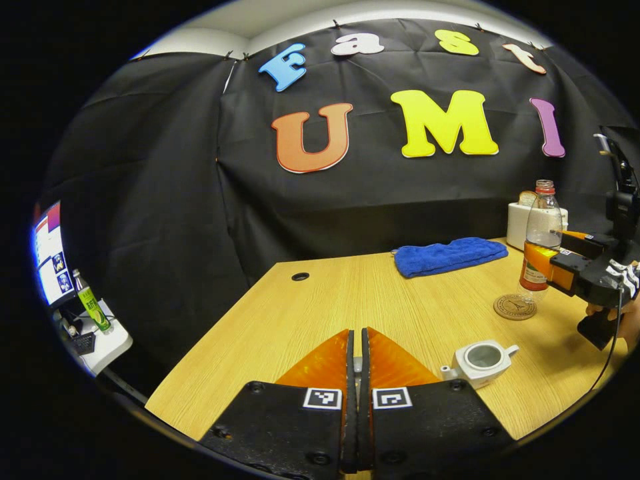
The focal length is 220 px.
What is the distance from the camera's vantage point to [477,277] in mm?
409

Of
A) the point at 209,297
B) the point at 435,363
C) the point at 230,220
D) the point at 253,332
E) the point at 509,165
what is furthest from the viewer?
the point at 230,220

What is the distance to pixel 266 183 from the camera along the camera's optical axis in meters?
0.748

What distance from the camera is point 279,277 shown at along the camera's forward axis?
64.1 centimetres

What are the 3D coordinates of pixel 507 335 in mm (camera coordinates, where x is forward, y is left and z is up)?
(203, -285, -173)

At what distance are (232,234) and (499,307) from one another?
0.891m

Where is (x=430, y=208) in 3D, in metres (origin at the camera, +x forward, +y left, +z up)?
(0.606, -0.347, 0.118)

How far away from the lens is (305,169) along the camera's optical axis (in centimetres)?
70.6

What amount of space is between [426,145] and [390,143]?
11.9 cm

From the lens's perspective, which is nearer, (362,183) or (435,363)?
(435,363)

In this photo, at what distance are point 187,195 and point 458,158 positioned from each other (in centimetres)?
94.1

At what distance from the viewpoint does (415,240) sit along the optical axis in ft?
2.156

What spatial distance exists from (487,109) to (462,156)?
0.259m

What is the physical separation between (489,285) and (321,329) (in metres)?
0.383

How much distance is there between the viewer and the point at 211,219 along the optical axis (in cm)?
74.6

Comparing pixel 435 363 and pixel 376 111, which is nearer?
pixel 435 363

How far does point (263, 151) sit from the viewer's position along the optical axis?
73.2cm

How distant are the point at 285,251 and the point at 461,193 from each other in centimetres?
67.6

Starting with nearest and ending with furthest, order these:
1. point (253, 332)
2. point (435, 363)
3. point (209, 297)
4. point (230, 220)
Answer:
point (435, 363) → point (253, 332) → point (209, 297) → point (230, 220)

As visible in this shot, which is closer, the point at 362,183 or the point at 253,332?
the point at 253,332

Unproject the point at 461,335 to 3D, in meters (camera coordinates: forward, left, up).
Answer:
(0.252, -0.216, -0.174)

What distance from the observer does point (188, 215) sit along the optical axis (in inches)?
26.08

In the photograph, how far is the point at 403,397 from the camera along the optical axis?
57 mm
